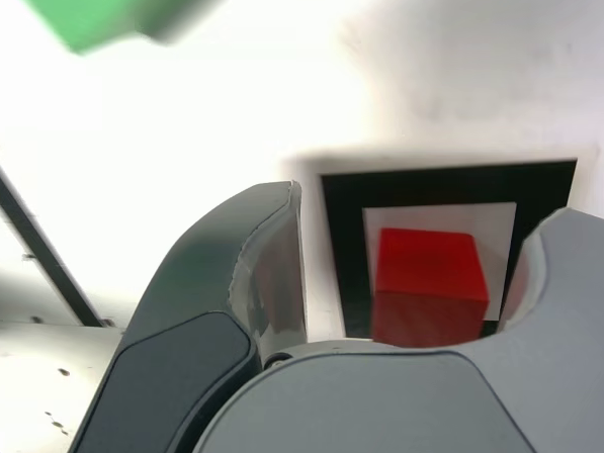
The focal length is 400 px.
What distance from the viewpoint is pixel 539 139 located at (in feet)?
0.474

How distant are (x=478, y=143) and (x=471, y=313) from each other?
6.4cm

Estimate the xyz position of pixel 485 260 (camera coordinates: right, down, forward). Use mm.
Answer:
(83, 15, 180)

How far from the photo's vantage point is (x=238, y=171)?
17.8cm

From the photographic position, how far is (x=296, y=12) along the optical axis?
135 millimetres

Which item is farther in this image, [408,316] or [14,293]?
[14,293]

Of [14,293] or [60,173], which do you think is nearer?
[60,173]

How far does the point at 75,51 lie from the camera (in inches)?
4.63

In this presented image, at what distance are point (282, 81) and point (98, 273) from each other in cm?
17.2

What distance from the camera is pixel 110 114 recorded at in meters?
0.173

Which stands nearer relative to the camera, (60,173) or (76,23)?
(76,23)

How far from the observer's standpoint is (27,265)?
25.0 centimetres

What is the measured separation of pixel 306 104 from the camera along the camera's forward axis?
0.505 ft

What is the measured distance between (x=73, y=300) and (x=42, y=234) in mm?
57

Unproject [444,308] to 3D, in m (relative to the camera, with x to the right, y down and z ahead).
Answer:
(0.054, 0.031, 0.150)

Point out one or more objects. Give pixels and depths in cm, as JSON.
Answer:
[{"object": "red cube", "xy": [428, 282], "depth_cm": 15.2}]

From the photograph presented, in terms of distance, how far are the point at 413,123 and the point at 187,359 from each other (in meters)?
0.121

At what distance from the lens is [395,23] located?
0.132m
